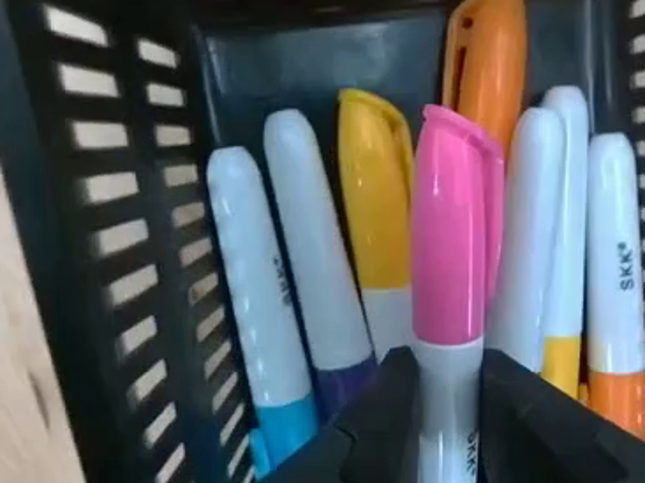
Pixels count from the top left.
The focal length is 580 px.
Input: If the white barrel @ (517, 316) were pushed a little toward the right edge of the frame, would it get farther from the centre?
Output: yes
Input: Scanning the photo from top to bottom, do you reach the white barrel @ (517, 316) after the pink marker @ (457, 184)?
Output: yes
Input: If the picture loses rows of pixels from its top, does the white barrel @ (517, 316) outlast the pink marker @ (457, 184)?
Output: yes
